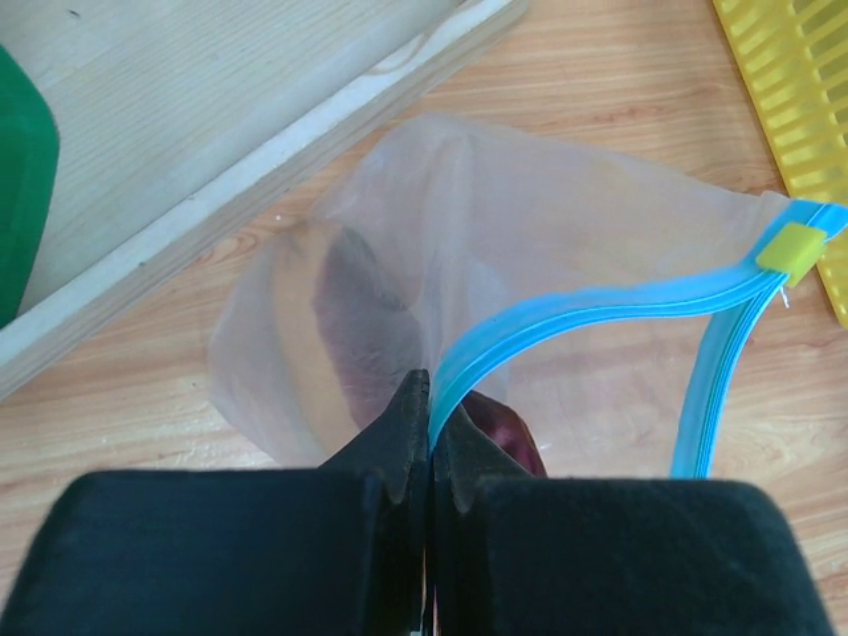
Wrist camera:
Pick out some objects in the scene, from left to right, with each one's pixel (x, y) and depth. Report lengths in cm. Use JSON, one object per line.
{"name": "green plastic object", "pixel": [29, 142], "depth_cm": 31.1}
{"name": "white wooden board", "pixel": [180, 122], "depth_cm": 33.2}
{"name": "dark red object", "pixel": [371, 337], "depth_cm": 35.0}
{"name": "yellow plastic basket", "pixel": [791, 56], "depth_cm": 33.0}

